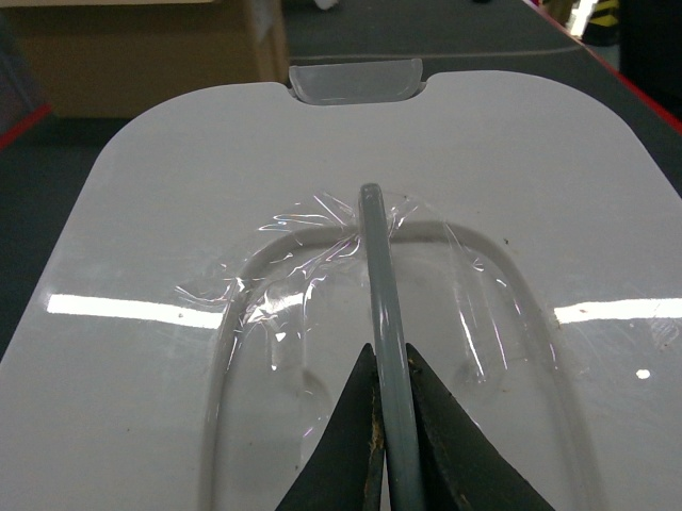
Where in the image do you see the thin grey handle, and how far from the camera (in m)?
(382,287), 0.089 m

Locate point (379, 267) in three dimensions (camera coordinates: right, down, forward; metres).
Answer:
(0.006, 0.001, 0.090)

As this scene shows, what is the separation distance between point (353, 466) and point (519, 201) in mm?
123

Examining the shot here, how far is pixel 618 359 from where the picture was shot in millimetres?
118

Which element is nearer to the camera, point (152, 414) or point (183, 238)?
point (152, 414)

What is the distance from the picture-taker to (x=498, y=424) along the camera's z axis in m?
0.11

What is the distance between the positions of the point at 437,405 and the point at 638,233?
0.12m

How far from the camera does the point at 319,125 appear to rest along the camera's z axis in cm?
18.4

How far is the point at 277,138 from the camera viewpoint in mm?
179

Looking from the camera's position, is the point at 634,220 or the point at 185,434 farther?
the point at 634,220

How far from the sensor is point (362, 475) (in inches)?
2.41

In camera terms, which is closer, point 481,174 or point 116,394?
point 116,394

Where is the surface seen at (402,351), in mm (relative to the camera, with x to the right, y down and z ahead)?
(10, 17, 83)

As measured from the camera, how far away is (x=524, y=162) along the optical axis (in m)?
0.17

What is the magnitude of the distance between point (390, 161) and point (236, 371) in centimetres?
9.7

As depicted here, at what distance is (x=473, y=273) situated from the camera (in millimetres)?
139

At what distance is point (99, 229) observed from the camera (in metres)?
0.16

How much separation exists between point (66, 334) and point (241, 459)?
6.8 centimetres
